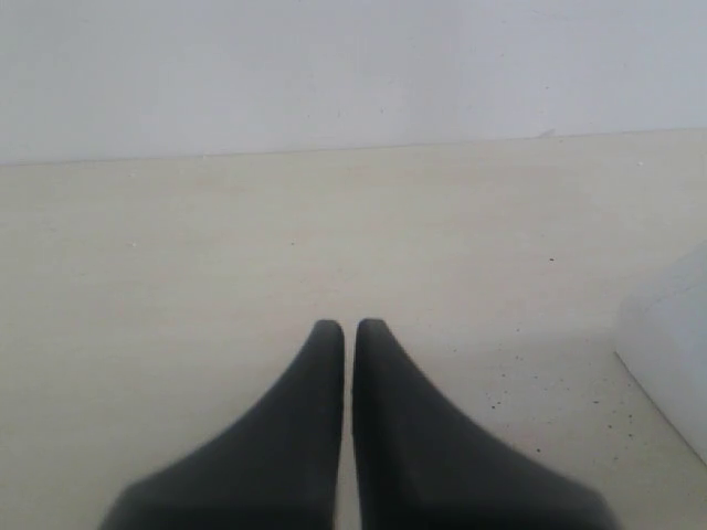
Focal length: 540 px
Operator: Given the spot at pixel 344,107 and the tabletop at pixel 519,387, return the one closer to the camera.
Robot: The tabletop at pixel 519,387.
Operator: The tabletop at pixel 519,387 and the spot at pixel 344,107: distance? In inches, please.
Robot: About 15.8 inches.
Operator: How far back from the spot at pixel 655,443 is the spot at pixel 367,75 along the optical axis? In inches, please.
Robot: About 12.3 inches.
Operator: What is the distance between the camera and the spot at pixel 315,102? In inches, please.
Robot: About 24.8 inches.
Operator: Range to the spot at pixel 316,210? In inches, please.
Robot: About 21.0 inches.
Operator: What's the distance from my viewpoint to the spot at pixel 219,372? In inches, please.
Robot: About 14.0 inches.
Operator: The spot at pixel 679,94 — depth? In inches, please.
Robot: About 26.0 inches.
